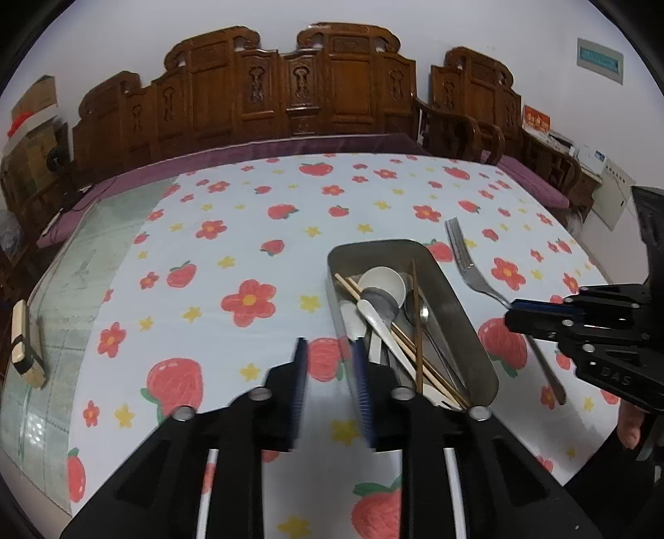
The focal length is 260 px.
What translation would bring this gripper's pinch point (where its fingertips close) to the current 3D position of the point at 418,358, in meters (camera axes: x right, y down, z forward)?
(0.086, 0.040, 0.101)

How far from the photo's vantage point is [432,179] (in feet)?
1.79

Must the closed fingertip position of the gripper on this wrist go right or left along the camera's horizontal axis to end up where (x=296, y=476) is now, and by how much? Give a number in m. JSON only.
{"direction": "left", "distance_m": 0.029}

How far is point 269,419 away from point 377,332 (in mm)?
180

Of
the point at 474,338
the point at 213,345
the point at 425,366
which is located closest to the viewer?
the point at 474,338

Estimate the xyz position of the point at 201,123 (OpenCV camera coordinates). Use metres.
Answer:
(-0.660, -0.805, 0.989)

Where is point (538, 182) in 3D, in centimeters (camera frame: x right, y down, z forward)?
(106.6, -51.4, 91.1)

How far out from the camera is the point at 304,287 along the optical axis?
1.034 ft

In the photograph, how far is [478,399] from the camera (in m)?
0.20

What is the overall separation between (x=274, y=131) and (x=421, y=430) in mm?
1324

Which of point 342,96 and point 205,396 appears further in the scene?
point 342,96

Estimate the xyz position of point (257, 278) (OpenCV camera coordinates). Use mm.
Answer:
(-96, -5, 324)

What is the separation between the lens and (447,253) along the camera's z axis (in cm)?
36.4

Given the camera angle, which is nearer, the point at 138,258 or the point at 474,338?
the point at 474,338

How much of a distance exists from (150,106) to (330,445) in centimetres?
159.9

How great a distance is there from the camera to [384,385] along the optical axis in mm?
87

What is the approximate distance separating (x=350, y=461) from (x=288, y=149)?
1072 mm

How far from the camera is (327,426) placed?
205 mm

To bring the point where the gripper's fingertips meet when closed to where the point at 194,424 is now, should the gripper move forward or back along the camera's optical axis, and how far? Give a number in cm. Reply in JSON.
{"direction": "back", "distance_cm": 6.8}

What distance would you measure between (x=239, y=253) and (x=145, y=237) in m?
0.23

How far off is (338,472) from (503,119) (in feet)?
6.07

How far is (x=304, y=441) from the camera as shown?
0.19 metres

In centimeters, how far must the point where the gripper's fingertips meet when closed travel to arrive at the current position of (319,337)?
14.1

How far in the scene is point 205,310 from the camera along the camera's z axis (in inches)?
11.29

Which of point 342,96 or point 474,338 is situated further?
point 342,96

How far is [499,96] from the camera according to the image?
999mm

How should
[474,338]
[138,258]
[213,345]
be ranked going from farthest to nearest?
[138,258]
[213,345]
[474,338]
